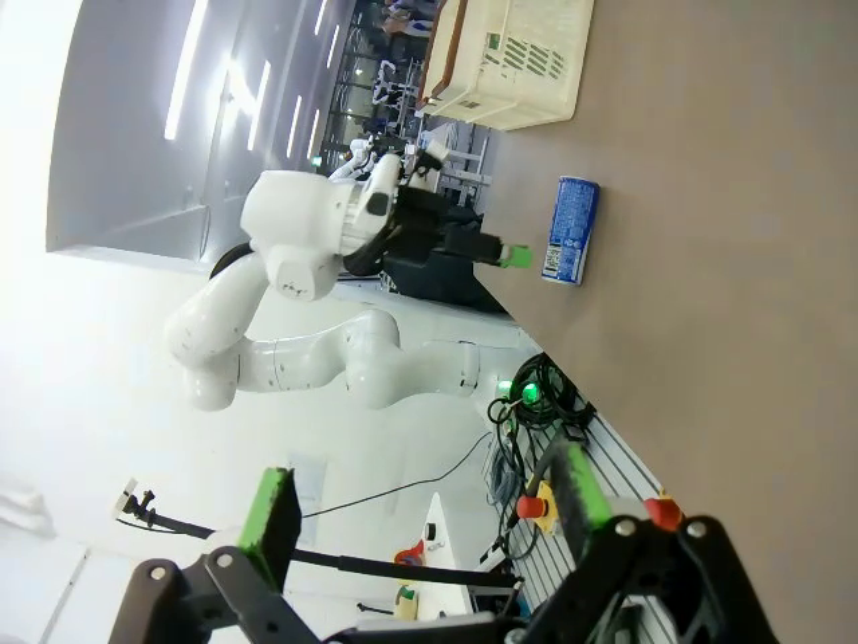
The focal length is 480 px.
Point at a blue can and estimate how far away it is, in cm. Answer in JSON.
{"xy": [577, 201], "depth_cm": 56.2}
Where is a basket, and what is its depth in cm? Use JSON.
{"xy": [504, 61], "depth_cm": 62.2}
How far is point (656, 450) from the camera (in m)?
0.40
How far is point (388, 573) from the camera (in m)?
0.64
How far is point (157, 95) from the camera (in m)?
2.29
